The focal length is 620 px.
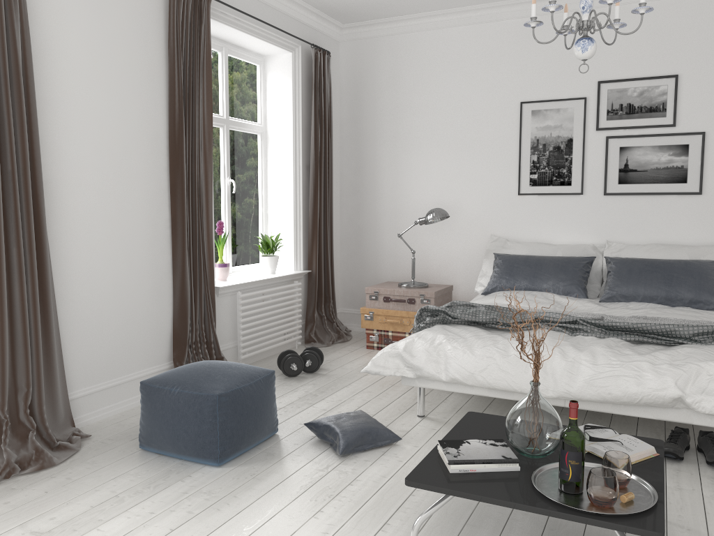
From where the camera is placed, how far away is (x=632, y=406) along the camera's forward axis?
3.11m

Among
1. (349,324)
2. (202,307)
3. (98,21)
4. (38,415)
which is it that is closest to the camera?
(38,415)

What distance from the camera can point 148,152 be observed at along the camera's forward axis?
3.94 metres

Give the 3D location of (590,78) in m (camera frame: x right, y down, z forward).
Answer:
(1.95, -1.58, 5.16)

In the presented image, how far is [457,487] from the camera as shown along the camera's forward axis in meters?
2.08

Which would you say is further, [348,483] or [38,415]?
[38,415]

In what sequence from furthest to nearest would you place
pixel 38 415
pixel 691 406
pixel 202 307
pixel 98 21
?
1. pixel 202 307
2. pixel 98 21
3. pixel 38 415
4. pixel 691 406

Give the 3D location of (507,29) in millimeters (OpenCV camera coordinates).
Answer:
(1324, -2089, 5424)

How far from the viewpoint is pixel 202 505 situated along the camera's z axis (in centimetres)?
261

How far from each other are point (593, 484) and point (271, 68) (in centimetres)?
463

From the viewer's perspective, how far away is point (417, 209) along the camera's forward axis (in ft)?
19.5

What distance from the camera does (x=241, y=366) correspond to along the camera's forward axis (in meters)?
3.32

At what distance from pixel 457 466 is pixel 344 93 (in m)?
4.70

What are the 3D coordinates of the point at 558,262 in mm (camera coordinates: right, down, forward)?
(1599, -47, 4914)

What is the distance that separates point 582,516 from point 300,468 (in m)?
1.48

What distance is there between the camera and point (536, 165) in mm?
5408

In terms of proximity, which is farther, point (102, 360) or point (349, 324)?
point (349, 324)

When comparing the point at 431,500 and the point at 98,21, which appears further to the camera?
the point at 98,21

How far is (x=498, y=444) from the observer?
2363 mm

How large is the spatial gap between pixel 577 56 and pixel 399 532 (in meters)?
2.32

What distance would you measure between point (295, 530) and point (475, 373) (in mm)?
1376

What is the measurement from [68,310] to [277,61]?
307 centimetres

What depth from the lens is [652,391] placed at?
9.73ft
